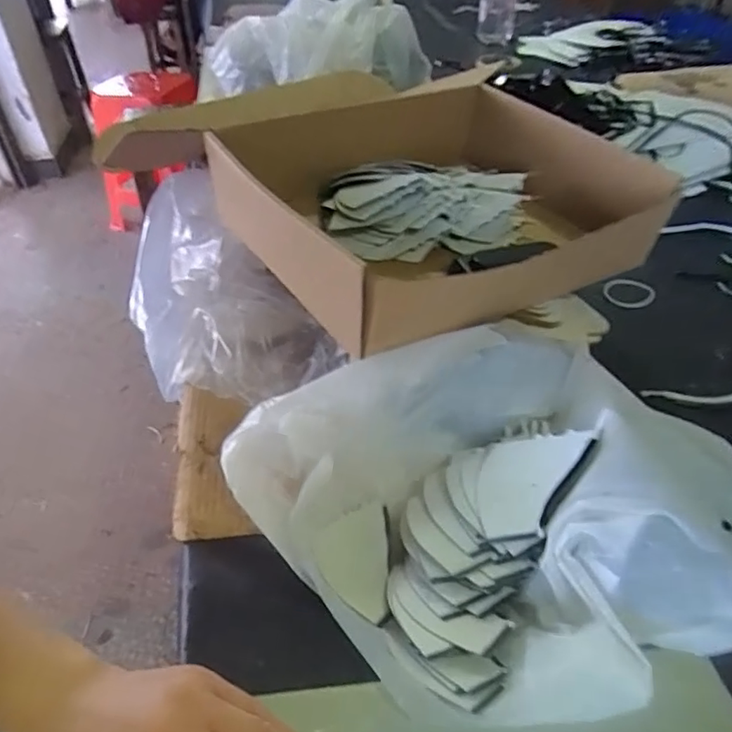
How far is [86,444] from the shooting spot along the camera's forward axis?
1.42m

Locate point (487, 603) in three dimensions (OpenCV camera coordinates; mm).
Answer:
(71, 144, 332)

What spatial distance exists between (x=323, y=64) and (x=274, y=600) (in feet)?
2.86

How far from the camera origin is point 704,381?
550mm

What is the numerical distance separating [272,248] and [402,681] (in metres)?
0.34

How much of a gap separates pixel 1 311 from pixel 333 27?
1609mm

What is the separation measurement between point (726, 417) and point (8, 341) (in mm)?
1988

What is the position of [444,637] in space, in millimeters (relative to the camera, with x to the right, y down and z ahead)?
(44, 158, 315)

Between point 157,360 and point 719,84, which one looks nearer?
point 157,360

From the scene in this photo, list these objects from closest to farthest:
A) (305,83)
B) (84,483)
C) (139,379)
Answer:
(305,83), (84,483), (139,379)

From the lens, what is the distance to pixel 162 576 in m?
1.14

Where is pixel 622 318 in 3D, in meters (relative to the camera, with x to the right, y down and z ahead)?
(0.268, -0.045, 0.635)

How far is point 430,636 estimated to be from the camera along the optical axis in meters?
0.32

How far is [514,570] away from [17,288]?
2169 millimetres

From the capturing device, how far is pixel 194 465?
0.45 metres

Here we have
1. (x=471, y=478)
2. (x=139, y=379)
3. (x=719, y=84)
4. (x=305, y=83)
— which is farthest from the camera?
(x=139, y=379)

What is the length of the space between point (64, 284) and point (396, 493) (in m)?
1.94

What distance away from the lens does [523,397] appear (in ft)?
1.40

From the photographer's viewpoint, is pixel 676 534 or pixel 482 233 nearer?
pixel 676 534

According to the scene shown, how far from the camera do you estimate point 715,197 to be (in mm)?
851

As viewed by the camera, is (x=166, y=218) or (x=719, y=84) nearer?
(x=166, y=218)

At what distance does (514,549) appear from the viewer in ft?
1.14

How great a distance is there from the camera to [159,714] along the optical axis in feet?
0.75
